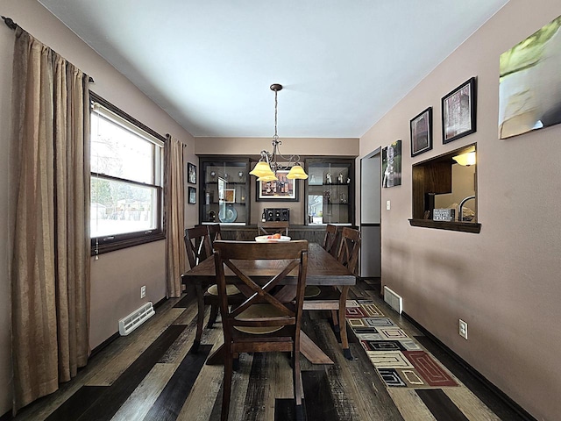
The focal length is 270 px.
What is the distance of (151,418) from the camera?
4.99ft

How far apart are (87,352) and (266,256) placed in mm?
1743

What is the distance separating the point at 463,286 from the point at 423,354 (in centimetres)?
66

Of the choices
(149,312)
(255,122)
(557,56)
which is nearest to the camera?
(557,56)

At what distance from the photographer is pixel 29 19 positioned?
64.7 inches

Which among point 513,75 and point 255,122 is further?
point 255,122

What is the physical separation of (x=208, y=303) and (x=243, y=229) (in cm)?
252

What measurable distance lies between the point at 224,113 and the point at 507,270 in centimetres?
333

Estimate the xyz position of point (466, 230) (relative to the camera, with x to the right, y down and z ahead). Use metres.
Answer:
(1.39, 0.15, 2.01)

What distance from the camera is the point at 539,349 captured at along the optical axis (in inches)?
57.0

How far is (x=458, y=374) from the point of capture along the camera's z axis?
1.94 m

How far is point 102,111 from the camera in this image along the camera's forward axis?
2338 mm

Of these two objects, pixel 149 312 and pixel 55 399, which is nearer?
pixel 55 399

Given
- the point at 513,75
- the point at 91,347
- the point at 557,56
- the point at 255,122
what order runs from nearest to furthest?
the point at 557,56 < the point at 513,75 < the point at 91,347 < the point at 255,122

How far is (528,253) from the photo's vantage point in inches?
60.2

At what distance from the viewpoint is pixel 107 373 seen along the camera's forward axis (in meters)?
1.95

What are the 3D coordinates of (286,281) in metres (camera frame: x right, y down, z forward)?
(0.04, 0.45, 1.70)

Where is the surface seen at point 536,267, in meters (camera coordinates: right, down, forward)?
(1.41, 0.31, 1.48)

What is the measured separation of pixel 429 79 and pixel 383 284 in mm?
2505

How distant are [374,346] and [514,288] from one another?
1.17 m

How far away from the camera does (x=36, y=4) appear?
169cm

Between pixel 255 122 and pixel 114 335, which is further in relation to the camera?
pixel 255 122

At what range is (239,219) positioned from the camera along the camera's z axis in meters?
4.90
